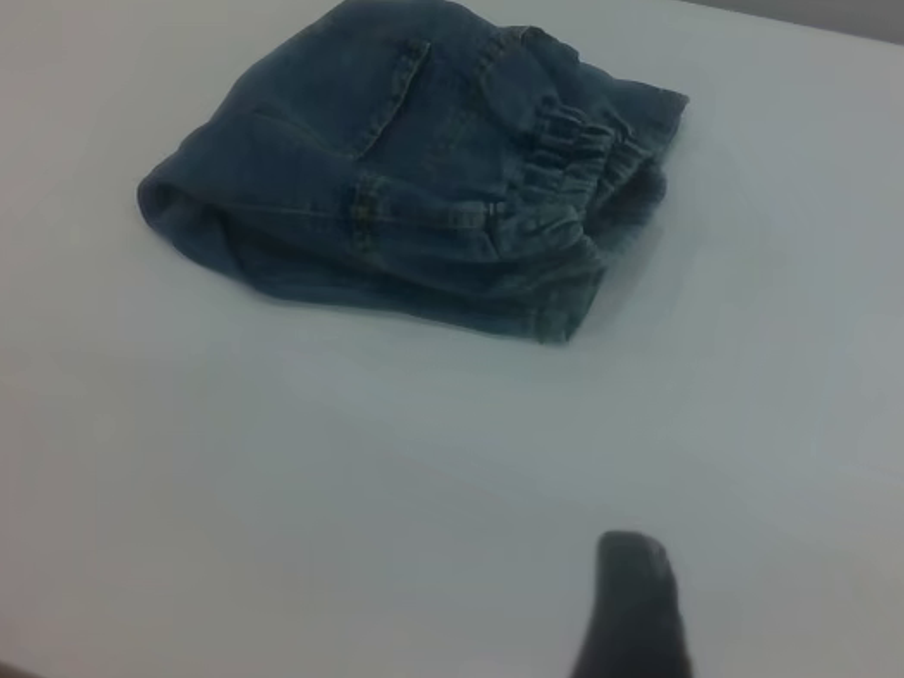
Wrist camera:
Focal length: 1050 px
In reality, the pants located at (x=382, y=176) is 25.3 centimetres wide.
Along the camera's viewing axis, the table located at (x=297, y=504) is 50.3 centimetres out.
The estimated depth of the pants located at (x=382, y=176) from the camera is 56.1 centimetres.
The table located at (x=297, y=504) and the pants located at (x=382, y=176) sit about 17.8 centimetres from each other.
